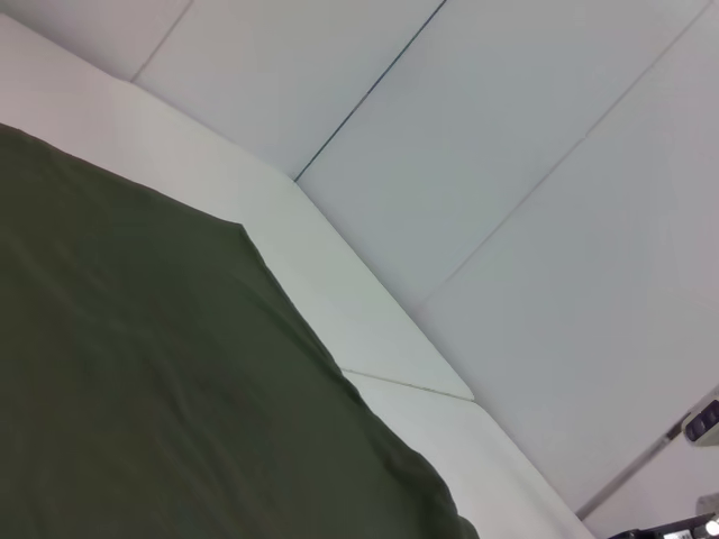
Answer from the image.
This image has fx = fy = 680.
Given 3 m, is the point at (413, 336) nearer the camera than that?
yes
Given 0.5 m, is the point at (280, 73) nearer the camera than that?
no
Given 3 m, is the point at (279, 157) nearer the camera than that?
yes
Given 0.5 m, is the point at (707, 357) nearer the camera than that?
no
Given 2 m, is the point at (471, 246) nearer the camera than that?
yes
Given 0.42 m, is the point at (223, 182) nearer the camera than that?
no
